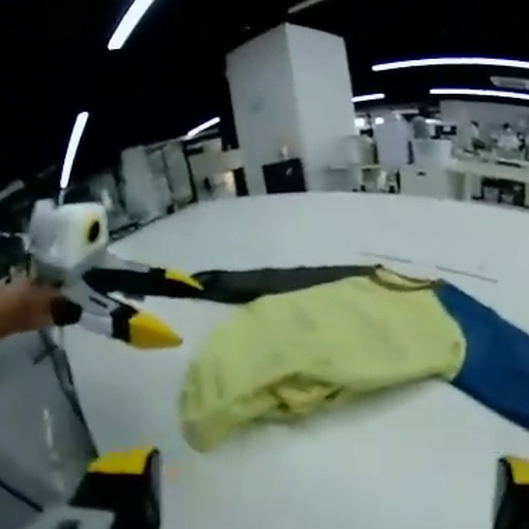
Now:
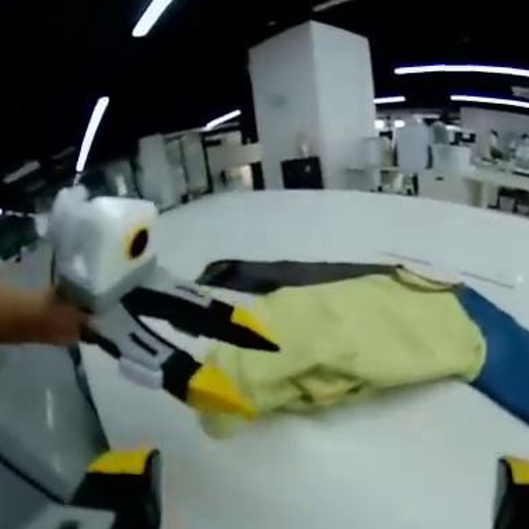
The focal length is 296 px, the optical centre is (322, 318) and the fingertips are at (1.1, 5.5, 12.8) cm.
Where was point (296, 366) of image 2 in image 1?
[272, 374]
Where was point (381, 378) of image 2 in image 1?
[359, 382]
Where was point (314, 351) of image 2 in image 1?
[290, 359]
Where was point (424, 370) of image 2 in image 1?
[403, 371]
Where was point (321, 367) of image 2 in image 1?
[298, 374]
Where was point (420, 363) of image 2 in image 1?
[399, 364]
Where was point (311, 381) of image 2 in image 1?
[286, 389]
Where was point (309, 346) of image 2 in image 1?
[286, 353]
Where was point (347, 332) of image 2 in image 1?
[324, 337]
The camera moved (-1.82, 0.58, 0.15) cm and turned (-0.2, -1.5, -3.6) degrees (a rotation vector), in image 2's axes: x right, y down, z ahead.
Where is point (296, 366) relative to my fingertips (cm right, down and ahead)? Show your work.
Match in image 1: (272, 374)
Lens distortion: too large to triangulate
Depth: about 27.3 cm
Right of the camera = (x - centre x) * depth / focal length = (296 - 322) * 27.3 / 296 = -2.4 cm
Down from the camera = (y - centre y) * depth / focal length = (366 - 318) * 27.3 / 296 = 4.4 cm
Offset = (right, down, depth) - fingertips = (-2.4, 4.4, 27.3) - (1.1, 5.5, 12.8) = (-3.5, -1.1, 14.5) cm
Is that point where the fingertips would close? no
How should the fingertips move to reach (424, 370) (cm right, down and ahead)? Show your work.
Match in image 1: (403, 371)
Lens distortion: too large to triangulate
Depth: about 28.3 cm
Right of the camera: about 10.3 cm
Down from the camera: about 5.2 cm
Offset = (right, down, depth) - fingertips = (10.3, 5.2, 28.3) - (1.1, 5.5, 12.8) = (9.2, -0.3, 15.5) cm
Is that point where the fingertips would close? no
